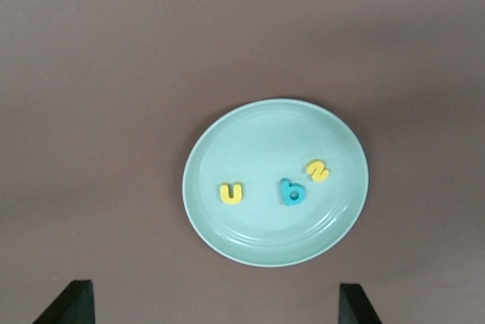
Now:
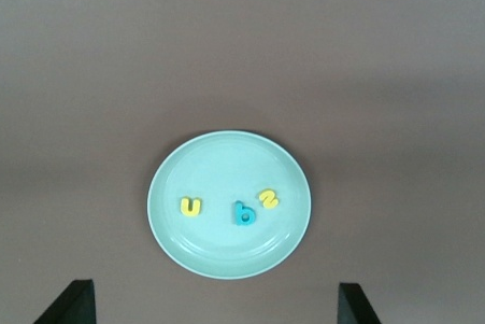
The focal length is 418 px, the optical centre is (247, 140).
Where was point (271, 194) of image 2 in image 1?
[320, 165]
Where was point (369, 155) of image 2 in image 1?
[426, 102]
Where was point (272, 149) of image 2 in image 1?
[313, 113]
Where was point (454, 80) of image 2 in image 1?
out of view
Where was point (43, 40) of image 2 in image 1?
[31, 32]
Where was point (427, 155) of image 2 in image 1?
out of view
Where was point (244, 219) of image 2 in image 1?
[293, 197]
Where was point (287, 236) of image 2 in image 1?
[345, 208]
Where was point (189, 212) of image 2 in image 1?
[231, 199]
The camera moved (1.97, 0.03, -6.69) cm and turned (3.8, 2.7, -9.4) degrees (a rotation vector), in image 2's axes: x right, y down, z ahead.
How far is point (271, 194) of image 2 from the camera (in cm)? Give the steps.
Same point in image 1: (320, 165)
Lens distortion: small
With the camera's turn undone = (320, 165) rotated by (-3.8, -2.7, 9.4) degrees = (293, 203)
Parallax in x = 293 - 271 = 22 px
Pixels from centre = 293 - 247 = 46 px
Depth = (focal length * move right - pixels from centre * move ahead) / parallax = (418 * 1.97 - 46 * (-6.69)) / 22 = (823.46 - (-307.74)) / 22 = 1131.2 / 22 = 51.4 cm
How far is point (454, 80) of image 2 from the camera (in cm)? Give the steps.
Same point in image 1: out of view, so can't triangulate
Estimated depth ~ 49.4 cm
